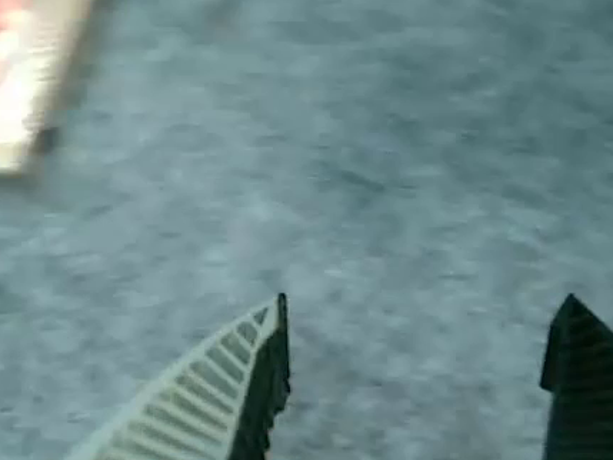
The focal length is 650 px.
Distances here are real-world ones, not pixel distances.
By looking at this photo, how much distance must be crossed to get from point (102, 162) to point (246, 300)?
45 millimetres

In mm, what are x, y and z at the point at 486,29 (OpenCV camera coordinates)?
(35, -39, 123)

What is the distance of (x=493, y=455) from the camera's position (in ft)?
0.589

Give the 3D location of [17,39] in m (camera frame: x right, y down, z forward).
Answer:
(-0.053, -0.035, 0.123)

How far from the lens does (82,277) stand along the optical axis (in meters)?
0.157

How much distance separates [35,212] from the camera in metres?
0.149

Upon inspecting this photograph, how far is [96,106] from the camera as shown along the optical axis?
0.136 m

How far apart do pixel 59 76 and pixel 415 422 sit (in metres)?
0.120

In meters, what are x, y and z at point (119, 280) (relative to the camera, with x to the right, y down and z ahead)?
(-0.044, 0.012, 0.157)

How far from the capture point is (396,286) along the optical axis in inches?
5.99

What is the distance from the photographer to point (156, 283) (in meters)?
0.156

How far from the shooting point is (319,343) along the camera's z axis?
0.529ft

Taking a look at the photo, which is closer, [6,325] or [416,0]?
[416,0]

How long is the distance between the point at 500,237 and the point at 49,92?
99mm

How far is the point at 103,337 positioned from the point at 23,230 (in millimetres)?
32

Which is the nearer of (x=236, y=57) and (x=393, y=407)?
(x=236, y=57)

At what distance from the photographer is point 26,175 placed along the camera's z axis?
0.474 ft

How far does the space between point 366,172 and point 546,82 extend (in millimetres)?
41

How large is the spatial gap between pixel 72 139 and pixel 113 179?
12 mm

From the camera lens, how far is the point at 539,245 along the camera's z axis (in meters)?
0.145

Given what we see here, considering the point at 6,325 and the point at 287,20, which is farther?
the point at 6,325
